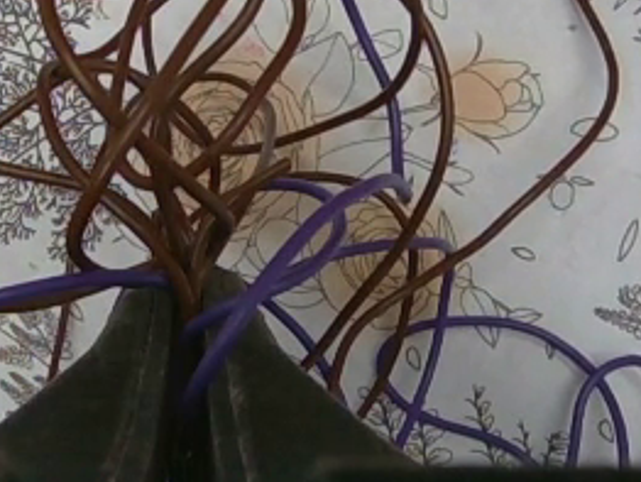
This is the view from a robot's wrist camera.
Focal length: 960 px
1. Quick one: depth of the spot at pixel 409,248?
~19.7 cm
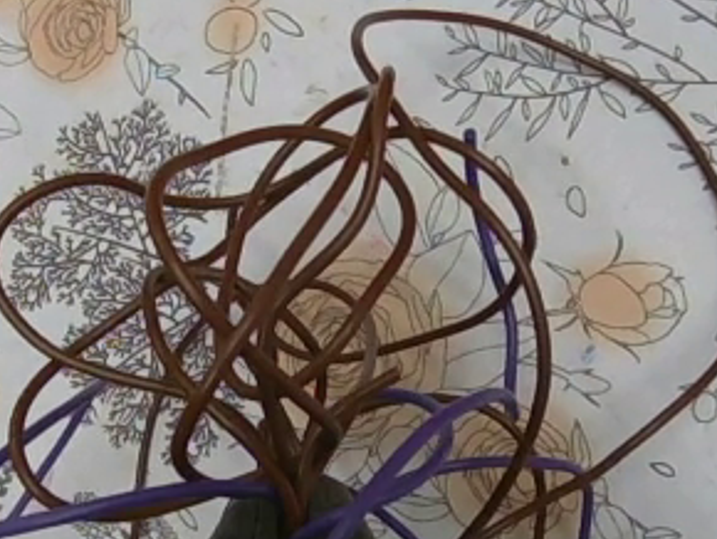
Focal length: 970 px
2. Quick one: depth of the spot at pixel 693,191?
~18.5 cm
